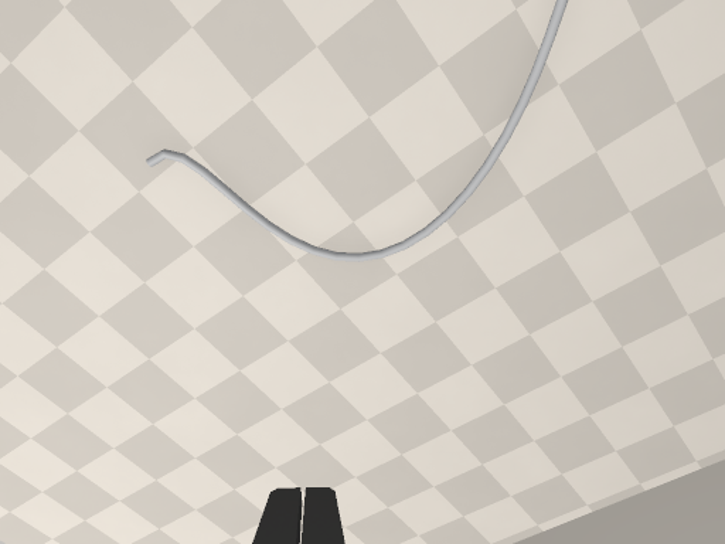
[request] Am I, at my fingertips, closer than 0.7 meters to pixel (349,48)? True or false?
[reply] True
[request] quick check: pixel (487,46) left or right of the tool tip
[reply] Right
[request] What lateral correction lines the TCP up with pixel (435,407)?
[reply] Right by 8.4 centimeters
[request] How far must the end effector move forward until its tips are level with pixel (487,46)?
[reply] 29.1 centimeters
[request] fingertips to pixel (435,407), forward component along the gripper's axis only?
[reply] 28.3 centimeters
